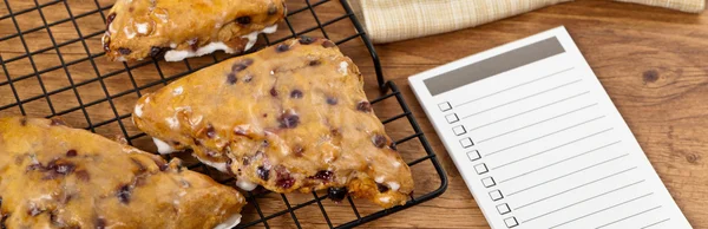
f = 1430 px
<question>depth of the surface at (x=220, y=14)
(Unit: centimetres)</question>
<answer>Looks like 66.2 centimeters.</answer>
<question>please estimate depth for the glazed scone near (x=281, y=124)
(Unit: centimetres)</question>
<answer>I'd estimate 62.8 centimeters.</answer>
<question>What's the depth of the surface at (x=504, y=196) in this frame? (Unit: centimetres)</question>
<answer>Roughly 66.2 centimeters.</answer>
<question>Find the distance between the surface at (x=349, y=102) and the camera. (Unit: centimetres)</question>
<answer>About 63.9 centimeters from the camera.</answer>
<question>Has the surface at (x=25, y=74) got more than 30 centimeters of space between it and the camera?</question>
<answer>Yes.</answer>
<question>dist the glazed scone near (x=281, y=124) to the surface at (x=349, y=102)? (Unit: centimetres)</question>
<answer>About 3.4 centimeters apart.</answer>
<question>Quick check: how far is the surface at (x=25, y=74) from the surface at (x=220, y=14)? (Unit: centimetres)</question>
<answer>~10.4 centimeters</answer>
